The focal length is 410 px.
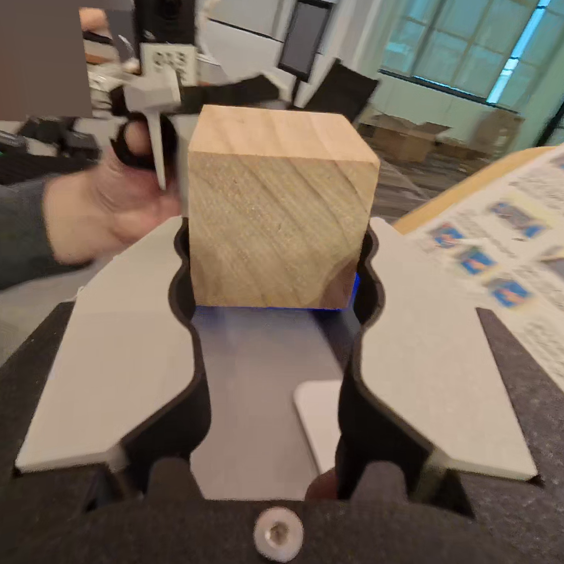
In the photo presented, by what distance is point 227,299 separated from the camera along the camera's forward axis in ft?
0.40

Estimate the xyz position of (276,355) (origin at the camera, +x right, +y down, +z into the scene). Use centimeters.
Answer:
(-0.7, 8.9, 51.3)

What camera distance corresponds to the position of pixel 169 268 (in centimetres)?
9.9

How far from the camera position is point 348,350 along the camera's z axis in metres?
0.56

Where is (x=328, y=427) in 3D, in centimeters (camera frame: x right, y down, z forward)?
(4.9, 15.3, 44.4)

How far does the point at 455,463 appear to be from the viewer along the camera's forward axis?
63mm

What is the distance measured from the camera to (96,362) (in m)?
0.08

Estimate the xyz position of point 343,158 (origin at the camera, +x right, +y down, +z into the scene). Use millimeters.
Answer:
(16, -32, 104)

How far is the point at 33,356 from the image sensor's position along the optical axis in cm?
7.7

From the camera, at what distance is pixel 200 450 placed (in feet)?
1.26

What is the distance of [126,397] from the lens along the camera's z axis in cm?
7.0

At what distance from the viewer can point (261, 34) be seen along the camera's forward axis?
472.7 cm

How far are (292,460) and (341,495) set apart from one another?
0.08 metres

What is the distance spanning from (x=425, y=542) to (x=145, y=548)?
0.109ft
